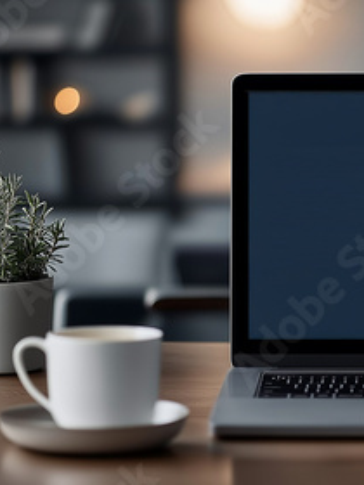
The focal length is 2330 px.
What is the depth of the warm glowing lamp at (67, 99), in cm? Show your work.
Endpoints: (67, 86), (67, 115)
Physical span ≈ 5.0 cm
Span in pixels = 115 - 86 = 29 px
Depth = focal length · physical span / span in pixels = 2330 · 5.0 / 29 = 401.7 cm
